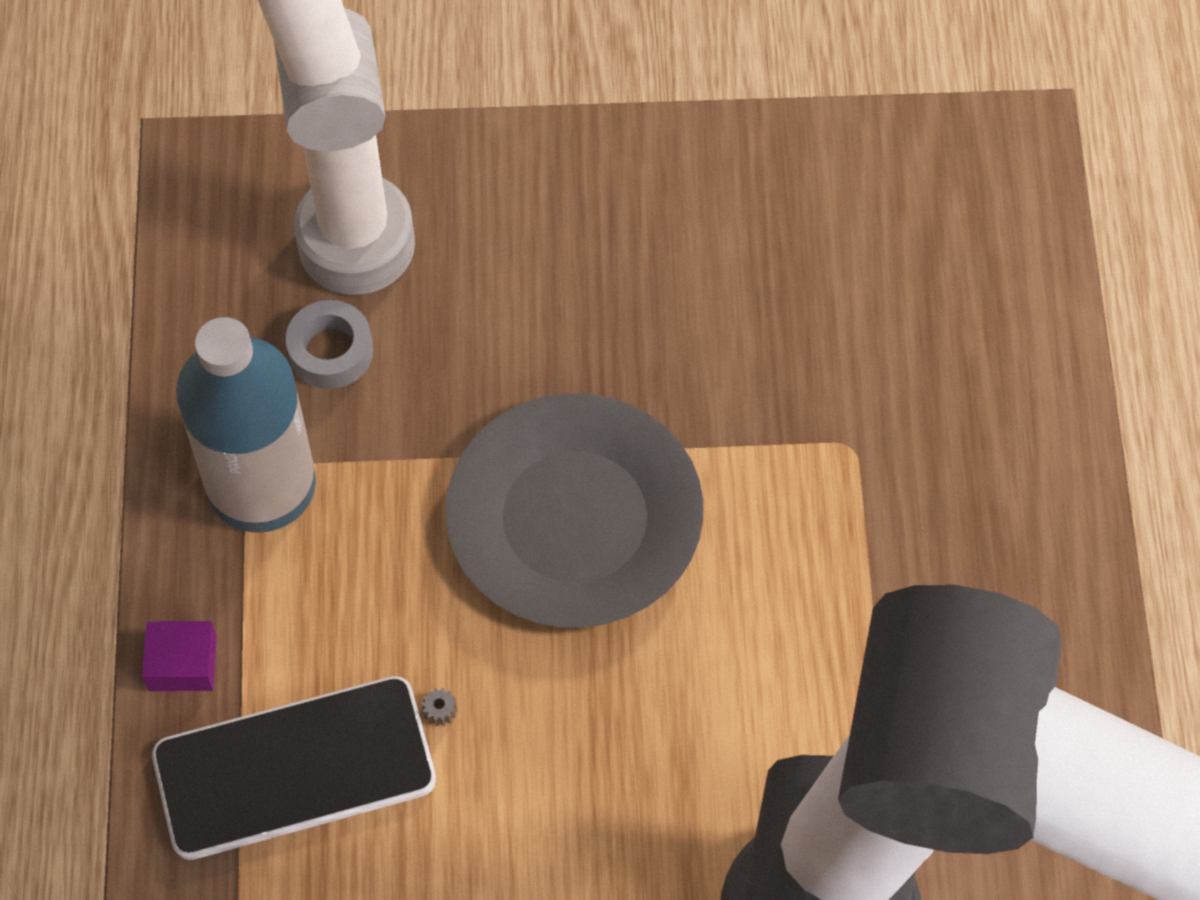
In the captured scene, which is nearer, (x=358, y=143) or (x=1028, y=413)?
(x=358, y=143)

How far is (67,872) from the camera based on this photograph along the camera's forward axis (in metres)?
2.258

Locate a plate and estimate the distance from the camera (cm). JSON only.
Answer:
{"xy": [574, 510], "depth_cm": 161.8}

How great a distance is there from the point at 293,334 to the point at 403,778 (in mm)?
297

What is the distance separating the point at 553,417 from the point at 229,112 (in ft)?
3.481

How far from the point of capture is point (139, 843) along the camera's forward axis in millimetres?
1532

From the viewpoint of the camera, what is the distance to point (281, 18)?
4.741 ft

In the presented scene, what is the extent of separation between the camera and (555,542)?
160.8cm

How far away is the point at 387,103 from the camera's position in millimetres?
2600

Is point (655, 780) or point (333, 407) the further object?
point (333, 407)

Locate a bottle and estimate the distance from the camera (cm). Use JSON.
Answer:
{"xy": [246, 428], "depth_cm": 150.0}

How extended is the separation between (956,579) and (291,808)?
418 mm

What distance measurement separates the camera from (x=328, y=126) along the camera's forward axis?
152.5 centimetres

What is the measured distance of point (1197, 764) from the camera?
1184 millimetres

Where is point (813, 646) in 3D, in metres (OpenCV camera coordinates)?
(0.127, 0.117, 1.582)

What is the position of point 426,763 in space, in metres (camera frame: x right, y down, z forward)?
(-0.100, 0.181, 1.542)

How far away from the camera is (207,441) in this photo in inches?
59.56

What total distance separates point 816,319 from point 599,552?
0.698ft
